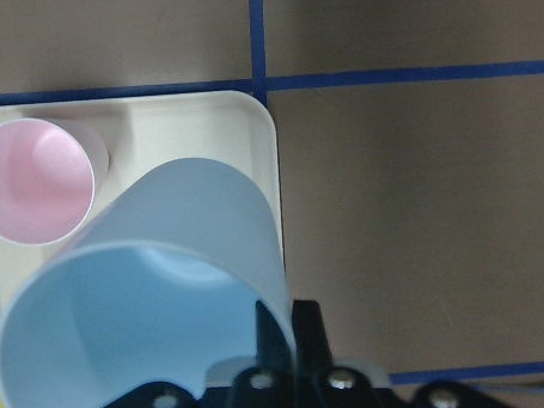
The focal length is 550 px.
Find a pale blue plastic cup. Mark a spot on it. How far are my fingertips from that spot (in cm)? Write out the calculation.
Where the fingertips would meet: at (294, 333), depth ≈ 16.0 cm
Pale blue plastic cup: at (148, 299), depth ≈ 19.0 cm
Forward = object depth − fingertip depth = 19.0 − 16.0 = 3.0 cm
Right of the fingertips ≈ -4.8 cm
Down from the fingertips ≈ -0.1 cm
Straight-line distance = √(forward² + right² + down²) = √(3.0² + (-4.8)² + (-0.1)²) = 5.7 cm
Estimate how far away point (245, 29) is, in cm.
40.5
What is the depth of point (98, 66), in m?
0.403
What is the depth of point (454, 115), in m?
0.422
